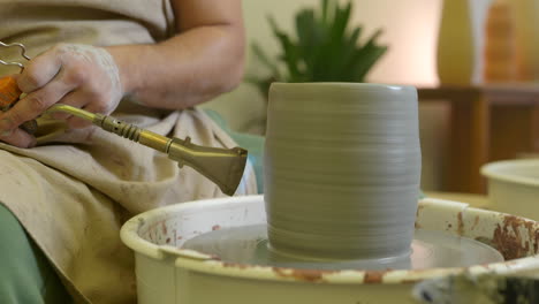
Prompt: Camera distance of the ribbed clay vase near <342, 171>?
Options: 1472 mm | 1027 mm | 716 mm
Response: 1027 mm

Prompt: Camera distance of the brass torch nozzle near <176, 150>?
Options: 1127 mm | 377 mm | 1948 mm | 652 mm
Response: 1127 mm

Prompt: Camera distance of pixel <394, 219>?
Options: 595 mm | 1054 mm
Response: 1054 mm

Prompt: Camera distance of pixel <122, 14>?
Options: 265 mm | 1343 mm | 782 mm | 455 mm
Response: 1343 mm

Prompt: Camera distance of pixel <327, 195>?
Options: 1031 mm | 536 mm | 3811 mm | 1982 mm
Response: 1031 mm

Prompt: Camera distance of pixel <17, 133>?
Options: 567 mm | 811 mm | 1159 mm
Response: 1159 mm

